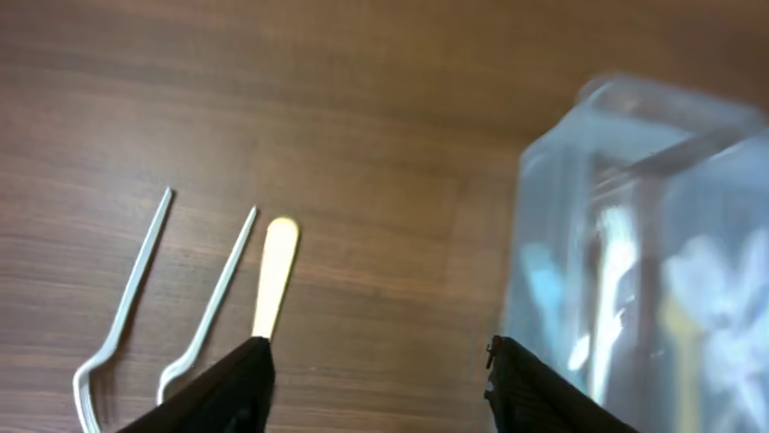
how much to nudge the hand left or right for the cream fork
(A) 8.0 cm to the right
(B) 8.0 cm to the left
(B)
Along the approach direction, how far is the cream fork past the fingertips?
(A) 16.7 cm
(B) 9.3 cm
(A)
